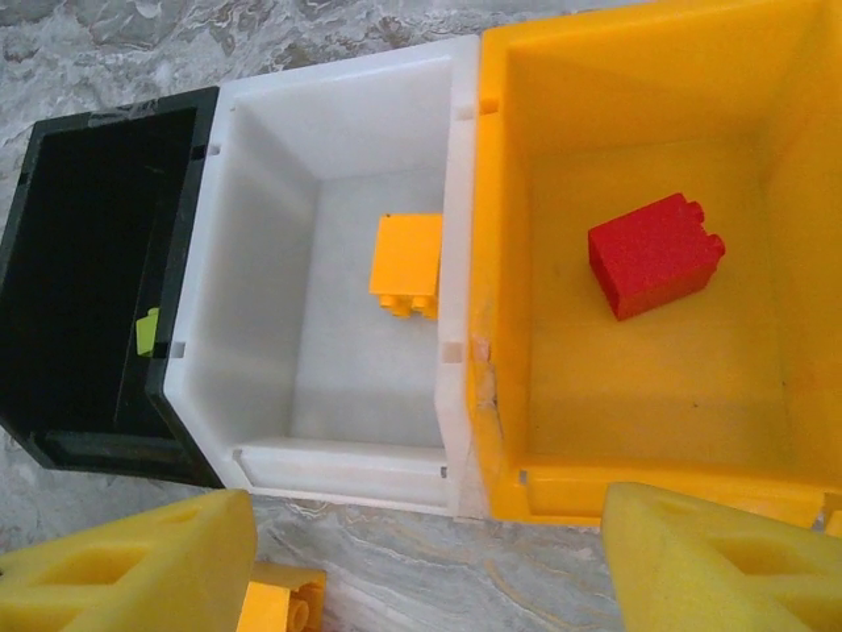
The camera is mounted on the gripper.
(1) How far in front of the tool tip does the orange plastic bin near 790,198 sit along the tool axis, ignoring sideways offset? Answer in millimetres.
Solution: 119 millimetres
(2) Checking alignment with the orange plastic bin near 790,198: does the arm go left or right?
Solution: Right
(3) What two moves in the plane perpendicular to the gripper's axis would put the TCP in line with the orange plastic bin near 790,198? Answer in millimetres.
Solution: Right by 136 millimetres, then up by 31 millimetres
